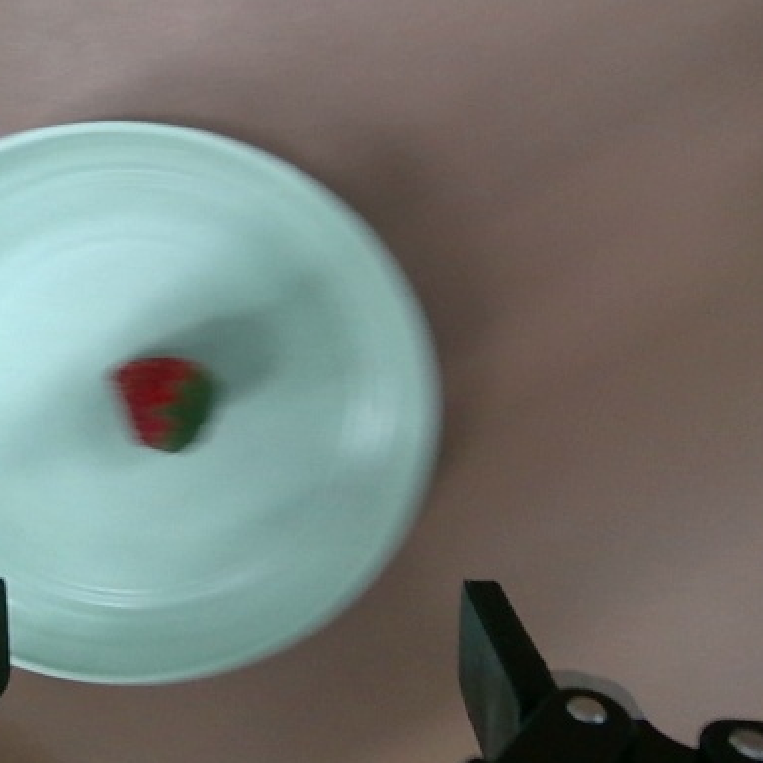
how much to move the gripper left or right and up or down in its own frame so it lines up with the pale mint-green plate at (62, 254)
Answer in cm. left by 6.2 centimetres, up by 7.2 centimetres
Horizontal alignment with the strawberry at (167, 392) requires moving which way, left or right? left
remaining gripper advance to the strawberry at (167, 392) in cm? 8.4 centimetres
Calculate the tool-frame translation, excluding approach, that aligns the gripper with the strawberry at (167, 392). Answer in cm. left by 2.8 centimetres, up by 2.8 centimetres
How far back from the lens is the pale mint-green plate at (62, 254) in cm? 24.8 centimetres
